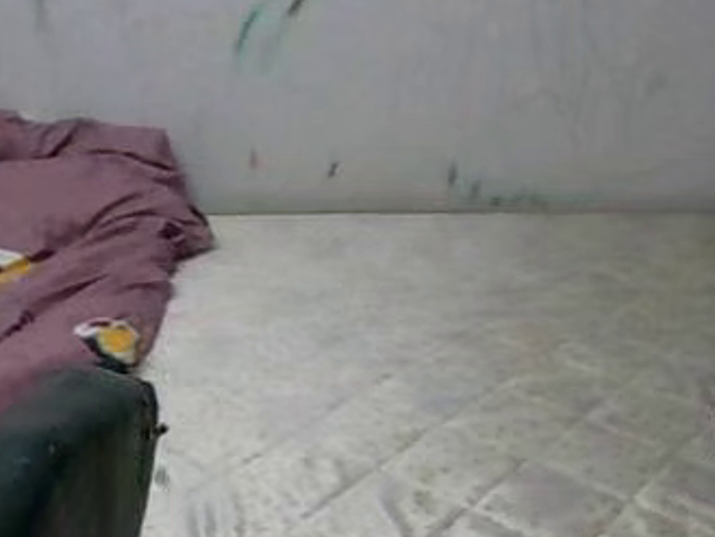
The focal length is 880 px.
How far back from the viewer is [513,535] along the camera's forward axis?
0.673m

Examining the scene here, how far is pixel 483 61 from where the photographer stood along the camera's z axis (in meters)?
1.302

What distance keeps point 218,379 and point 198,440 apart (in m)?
0.111

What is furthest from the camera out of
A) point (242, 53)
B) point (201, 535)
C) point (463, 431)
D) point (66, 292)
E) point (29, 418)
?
point (242, 53)

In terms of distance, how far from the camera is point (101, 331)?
89.5cm

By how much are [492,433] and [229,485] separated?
245mm

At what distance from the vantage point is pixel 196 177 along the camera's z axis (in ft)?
4.346

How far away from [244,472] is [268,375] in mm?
166

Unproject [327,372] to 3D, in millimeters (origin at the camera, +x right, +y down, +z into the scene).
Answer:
(-30, 109, 903)

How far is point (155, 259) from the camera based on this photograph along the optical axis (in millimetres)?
1079

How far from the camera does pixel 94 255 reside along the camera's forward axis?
105.4 cm

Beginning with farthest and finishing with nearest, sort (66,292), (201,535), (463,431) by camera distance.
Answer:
1. (66,292)
2. (463,431)
3. (201,535)

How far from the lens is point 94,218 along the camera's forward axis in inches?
43.98

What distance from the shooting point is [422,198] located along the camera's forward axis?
136.7 centimetres

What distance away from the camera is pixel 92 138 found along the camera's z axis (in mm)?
1235

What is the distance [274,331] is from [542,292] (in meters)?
0.341

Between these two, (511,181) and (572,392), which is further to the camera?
(511,181)

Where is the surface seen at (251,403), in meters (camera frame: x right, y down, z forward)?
(-0.102, 0.131, 0.849)

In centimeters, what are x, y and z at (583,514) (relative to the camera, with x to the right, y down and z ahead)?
(18.4, 20.0, 69.9)

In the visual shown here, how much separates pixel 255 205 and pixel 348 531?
0.748 meters

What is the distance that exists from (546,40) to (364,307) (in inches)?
20.67

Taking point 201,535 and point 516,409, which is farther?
point 516,409

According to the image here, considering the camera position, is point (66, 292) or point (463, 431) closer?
point (463, 431)
